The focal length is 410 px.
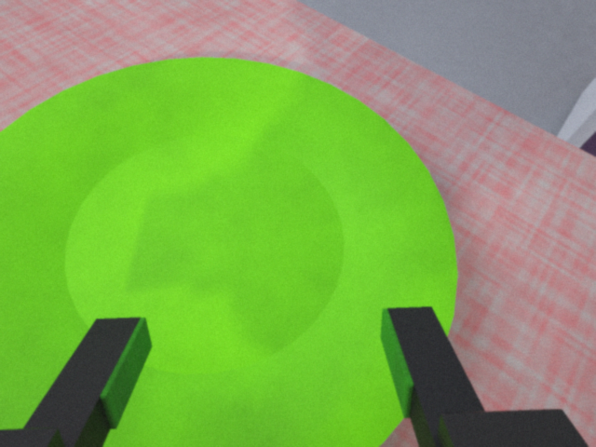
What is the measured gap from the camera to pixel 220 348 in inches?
5.72

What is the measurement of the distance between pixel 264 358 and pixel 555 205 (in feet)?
0.52

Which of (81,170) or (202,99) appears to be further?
(202,99)

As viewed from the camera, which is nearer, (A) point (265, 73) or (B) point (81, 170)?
(B) point (81, 170)

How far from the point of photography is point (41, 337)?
0.450 feet

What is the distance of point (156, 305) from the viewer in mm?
152

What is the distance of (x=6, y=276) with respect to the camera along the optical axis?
0.478 ft

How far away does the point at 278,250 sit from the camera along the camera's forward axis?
0.17m

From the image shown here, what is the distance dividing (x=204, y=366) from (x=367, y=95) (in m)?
0.17

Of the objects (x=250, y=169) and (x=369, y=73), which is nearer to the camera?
(x=250, y=169)

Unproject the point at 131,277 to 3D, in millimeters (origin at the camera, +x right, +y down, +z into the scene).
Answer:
(-63, 20, 157)

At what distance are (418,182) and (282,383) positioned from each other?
0.10m

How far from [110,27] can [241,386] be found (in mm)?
218

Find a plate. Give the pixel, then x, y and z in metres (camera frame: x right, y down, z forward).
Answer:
(219,251), at (-0.031, 0.011, 0.166)

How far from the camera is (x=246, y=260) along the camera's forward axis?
16.5 cm

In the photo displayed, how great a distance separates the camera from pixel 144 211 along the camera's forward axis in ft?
0.57

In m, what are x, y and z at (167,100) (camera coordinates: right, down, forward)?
(-0.063, -0.059, 0.198)

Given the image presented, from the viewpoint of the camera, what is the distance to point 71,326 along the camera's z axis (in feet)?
0.47
